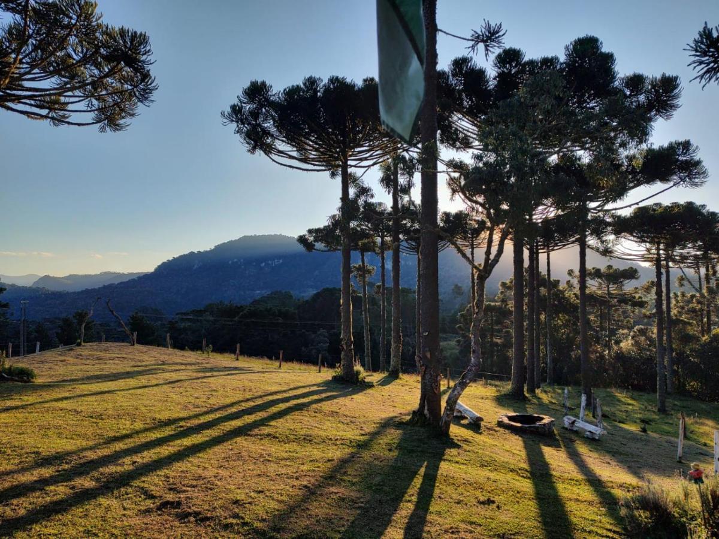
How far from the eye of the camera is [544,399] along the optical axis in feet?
54.2

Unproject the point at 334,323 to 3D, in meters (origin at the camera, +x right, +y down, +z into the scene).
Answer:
(-2.48, 5.35, 38.00)

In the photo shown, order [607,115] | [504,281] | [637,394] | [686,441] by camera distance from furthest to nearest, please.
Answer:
[504,281]
[637,394]
[686,441]
[607,115]

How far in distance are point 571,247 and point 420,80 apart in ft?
66.1

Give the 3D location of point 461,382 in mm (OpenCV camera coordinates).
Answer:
(1956, 2163, 7293)

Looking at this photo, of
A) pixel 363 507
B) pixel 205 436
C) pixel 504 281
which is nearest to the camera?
pixel 363 507

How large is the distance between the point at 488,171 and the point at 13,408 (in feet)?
31.4

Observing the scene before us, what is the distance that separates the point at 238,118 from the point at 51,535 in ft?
40.9

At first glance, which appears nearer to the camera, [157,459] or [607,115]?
[157,459]

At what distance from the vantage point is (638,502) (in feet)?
14.9

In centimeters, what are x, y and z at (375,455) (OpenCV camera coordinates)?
(26, 293, 599)

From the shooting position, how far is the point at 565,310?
3106 cm

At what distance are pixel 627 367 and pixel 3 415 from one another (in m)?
30.6

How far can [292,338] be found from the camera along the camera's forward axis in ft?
116

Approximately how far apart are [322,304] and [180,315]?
49.4ft

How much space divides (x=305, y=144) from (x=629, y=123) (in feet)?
33.0

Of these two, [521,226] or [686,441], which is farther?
[686,441]

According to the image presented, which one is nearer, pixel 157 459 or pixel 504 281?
pixel 157 459

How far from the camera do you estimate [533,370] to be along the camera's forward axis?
59.3 ft

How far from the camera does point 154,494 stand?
162 inches

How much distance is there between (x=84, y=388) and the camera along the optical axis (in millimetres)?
9070

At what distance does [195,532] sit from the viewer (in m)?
3.50

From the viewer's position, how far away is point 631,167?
13570 millimetres
